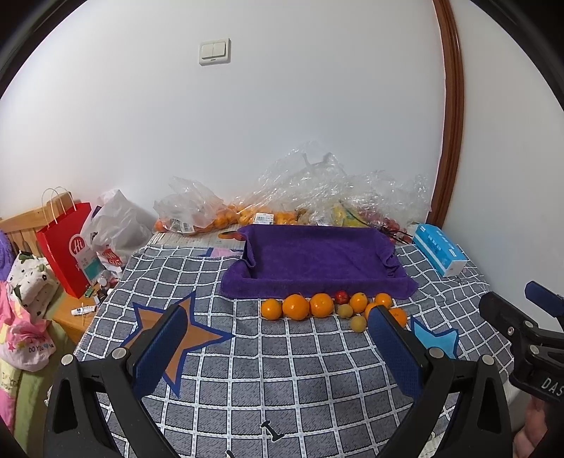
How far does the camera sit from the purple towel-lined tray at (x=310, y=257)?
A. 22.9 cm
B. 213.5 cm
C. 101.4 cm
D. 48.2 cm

D. 48.2 cm

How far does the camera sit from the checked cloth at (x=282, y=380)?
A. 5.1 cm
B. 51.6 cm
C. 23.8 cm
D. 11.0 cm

C. 23.8 cm

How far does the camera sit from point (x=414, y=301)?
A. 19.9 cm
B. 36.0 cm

B. 36.0 cm

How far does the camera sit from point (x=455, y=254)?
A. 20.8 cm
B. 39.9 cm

B. 39.9 cm

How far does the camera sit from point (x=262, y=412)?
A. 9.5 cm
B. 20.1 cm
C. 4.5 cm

B. 20.1 cm

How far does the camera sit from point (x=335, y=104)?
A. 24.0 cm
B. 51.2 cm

B. 51.2 cm

